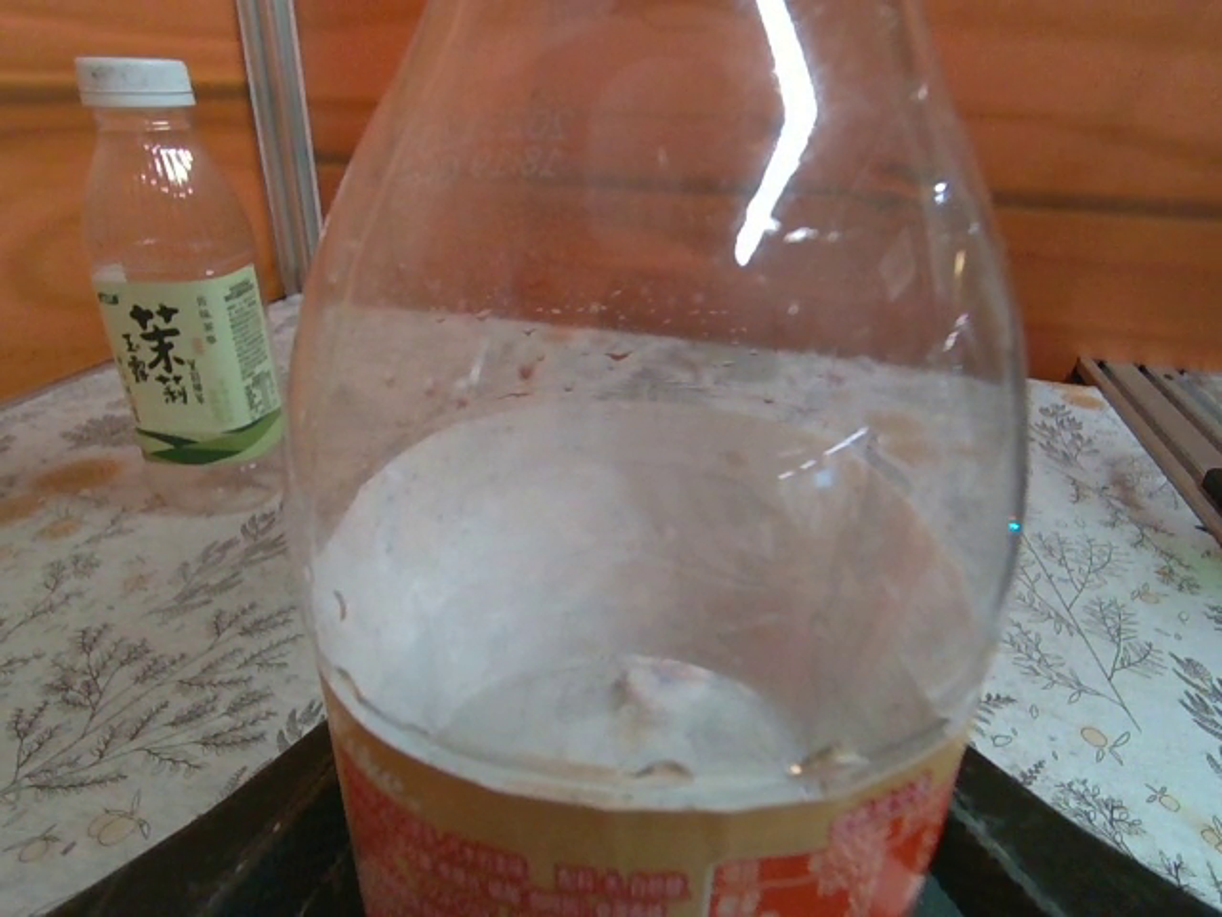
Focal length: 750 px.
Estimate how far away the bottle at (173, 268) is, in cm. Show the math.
Real span ≈ 19.9 cm
Endpoints: (137, 59), (216, 511)
Span in the image = √((216 − 137)² + (511 − 59)²) = 459 px
Distance from the camera = focal length × real span ÷ span in the image = 750 × 19.9 ÷ 459 = 32.5 cm
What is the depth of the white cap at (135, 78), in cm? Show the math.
Real span ≈ 1.8 cm
Endpoints: (135, 58), (135, 106)
Span in the image = 106 − 58 = 48 px
Distance from the camera = focal length × real span ÷ span in the image = 750 × 1.8 ÷ 48 = 28.1 cm
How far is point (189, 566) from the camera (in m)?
0.331
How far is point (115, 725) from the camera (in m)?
0.250
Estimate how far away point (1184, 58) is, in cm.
50.7
